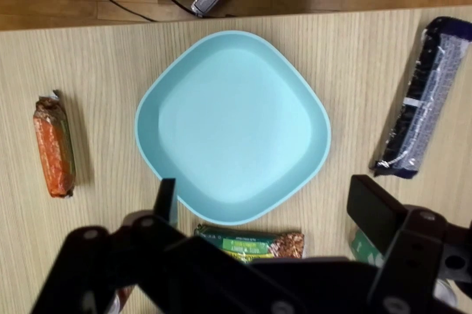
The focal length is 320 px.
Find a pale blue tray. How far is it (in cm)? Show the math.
Position in the image: (235, 126)
Edges: (175, 60), (275, 207)
Size in pixels = √((275 − 175)² + (207 − 60)²) = 178 px
Actual size ≈ 18.9 cm
Distance from the camera = focal length × actual size / size in pixels = 320 × 18.9 / 178 = 34.0 cm
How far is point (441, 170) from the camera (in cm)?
34.1
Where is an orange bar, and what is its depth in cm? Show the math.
Position in the image: (53, 148)
Edges: (46, 96), (64, 197)
Size in pixels = √((64 − 46)² + (197 − 96)²) = 103 px
Actual size ≈ 12.0 cm
Distance from the camera = focal length × actual size / size in pixels = 320 × 12.0 / 103 = 37.3 cm
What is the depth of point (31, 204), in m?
0.43
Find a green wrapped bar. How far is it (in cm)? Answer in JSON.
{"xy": [246, 244], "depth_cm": 37.3}
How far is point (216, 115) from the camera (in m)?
0.36
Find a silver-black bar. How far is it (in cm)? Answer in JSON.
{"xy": [423, 100], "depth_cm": 30.9}
